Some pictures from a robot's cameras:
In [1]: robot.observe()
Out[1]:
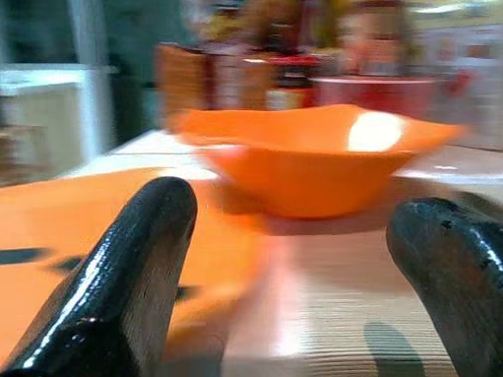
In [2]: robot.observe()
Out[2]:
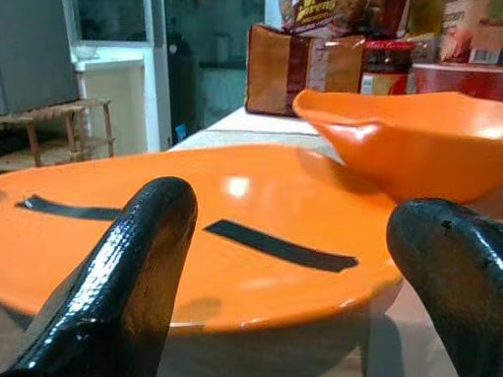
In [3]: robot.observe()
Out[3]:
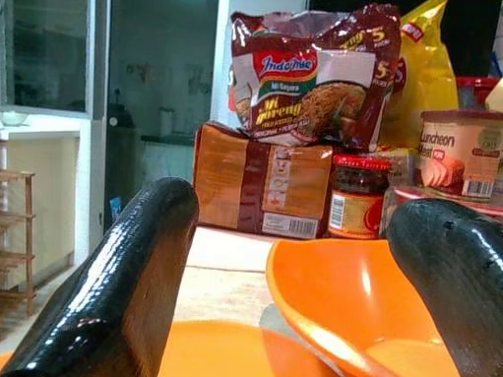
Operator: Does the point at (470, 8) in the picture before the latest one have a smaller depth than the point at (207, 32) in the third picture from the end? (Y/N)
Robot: Y.
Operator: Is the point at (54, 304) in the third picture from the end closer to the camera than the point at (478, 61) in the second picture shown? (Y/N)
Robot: Y.
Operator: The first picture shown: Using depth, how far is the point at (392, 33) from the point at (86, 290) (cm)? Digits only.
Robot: 43.4
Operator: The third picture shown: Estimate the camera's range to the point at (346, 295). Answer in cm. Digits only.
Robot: 25.1
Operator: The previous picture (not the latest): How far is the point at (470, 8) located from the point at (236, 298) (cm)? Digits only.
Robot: 40.8
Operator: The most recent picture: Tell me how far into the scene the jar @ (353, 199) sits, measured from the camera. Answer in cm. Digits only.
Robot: 41.2
